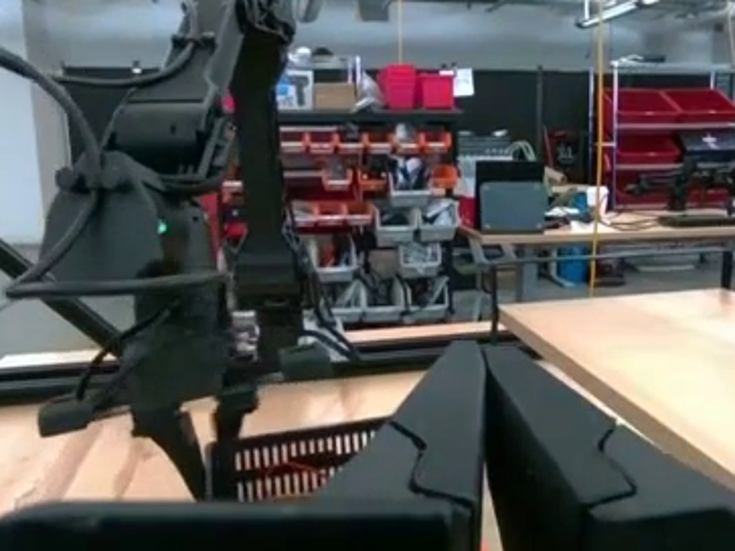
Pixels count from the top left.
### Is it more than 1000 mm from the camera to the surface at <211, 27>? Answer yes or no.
no

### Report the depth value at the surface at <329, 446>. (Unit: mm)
509 mm

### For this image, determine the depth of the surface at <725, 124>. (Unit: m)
3.704 m

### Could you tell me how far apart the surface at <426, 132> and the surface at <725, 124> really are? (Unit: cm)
243.0 cm

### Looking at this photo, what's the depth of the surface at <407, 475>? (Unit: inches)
2.5 in

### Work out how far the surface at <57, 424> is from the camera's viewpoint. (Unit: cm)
41.5 cm

